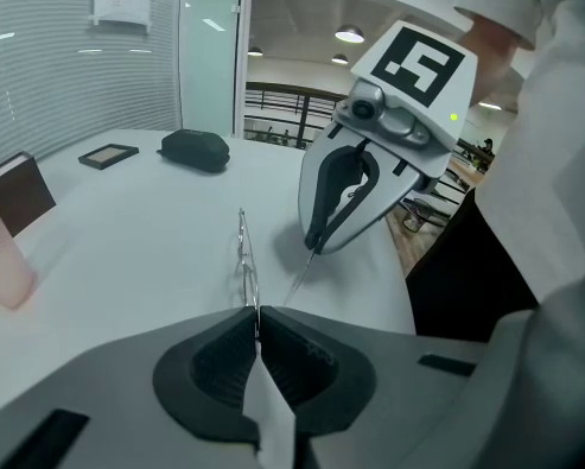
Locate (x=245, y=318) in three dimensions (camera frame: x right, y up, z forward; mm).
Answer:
(-25, -48, 94)

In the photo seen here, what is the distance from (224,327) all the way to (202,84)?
1.69 metres

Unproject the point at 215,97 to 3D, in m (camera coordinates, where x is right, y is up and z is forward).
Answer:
(-0.661, 1.262, 1.269)

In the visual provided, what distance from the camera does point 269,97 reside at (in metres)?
2.98

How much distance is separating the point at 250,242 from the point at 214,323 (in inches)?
4.89

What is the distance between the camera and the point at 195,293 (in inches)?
5.55

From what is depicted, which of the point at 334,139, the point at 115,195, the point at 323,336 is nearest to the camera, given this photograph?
the point at 323,336

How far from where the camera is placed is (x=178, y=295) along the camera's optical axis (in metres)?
0.14

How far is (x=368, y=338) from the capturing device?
2.70 inches

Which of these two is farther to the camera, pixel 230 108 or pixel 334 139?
pixel 230 108

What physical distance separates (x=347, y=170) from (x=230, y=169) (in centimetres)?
23.3

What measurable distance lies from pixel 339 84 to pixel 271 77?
1.72 m

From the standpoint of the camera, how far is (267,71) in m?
3.35

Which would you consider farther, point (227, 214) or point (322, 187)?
point (227, 214)

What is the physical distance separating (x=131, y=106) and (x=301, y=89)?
196.0 centimetres

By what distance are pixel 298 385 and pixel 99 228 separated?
27.5 centimetres

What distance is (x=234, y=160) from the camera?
349 mm

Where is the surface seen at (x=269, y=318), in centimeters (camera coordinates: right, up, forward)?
(-1.2, -4.8, 9.7)

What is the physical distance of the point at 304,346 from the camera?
2.84 inches

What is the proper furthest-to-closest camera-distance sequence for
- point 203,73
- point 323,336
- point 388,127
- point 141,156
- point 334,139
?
1. point 203,73
2. point 141,156
3. point 334,139
4. point 388,127
5. point 323,336

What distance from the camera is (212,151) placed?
262 millimetres

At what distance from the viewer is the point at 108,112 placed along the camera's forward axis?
0.42 meters

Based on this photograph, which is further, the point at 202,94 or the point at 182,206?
the point at 202,94
